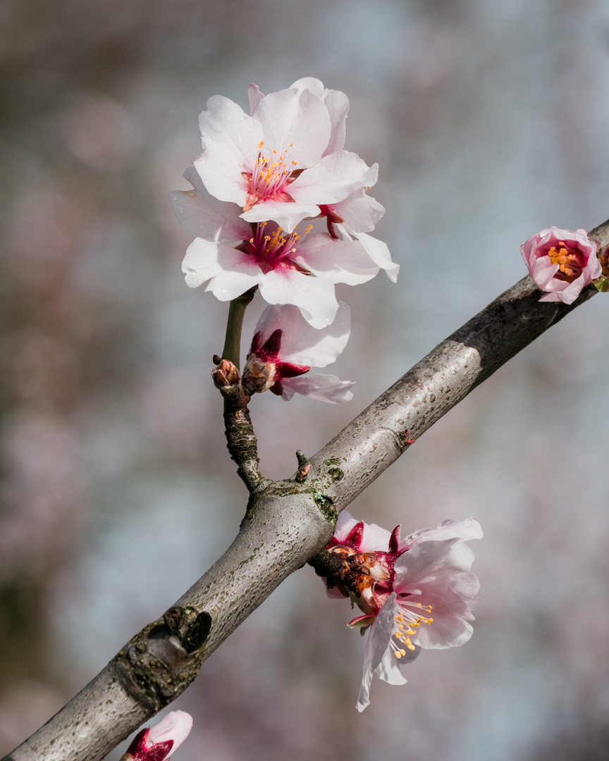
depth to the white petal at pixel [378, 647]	15 cm
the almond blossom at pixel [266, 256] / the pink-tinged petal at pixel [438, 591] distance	7 cm
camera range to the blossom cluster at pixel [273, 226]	16 cm
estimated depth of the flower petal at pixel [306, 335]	16 cm
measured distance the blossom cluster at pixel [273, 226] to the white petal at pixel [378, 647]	8 cm
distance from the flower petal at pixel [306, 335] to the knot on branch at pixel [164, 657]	7 cm
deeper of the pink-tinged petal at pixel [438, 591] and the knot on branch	the pink-tinged petal
